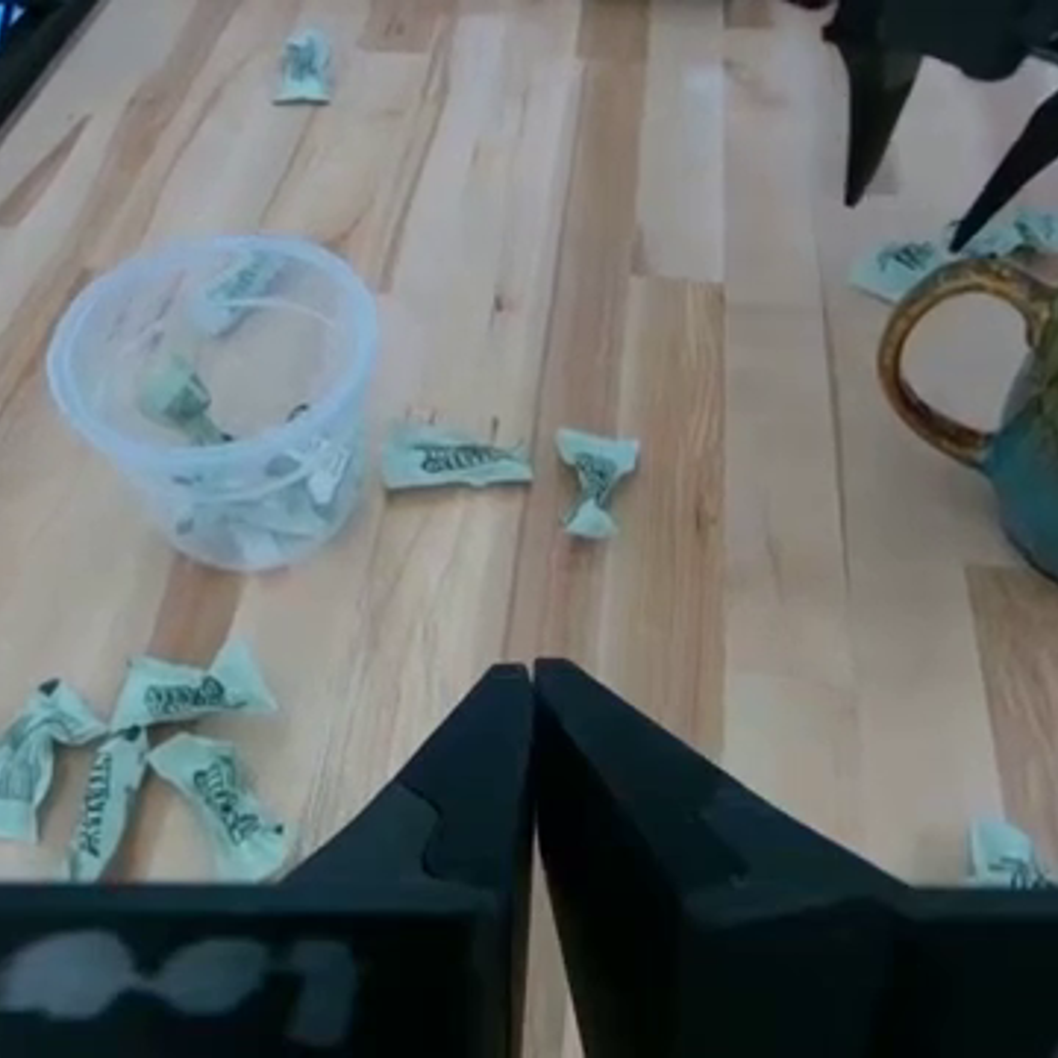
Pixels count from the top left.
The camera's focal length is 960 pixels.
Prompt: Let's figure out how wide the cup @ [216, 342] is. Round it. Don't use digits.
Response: Four inches

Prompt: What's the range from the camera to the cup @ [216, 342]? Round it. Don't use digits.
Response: Fourteen inches

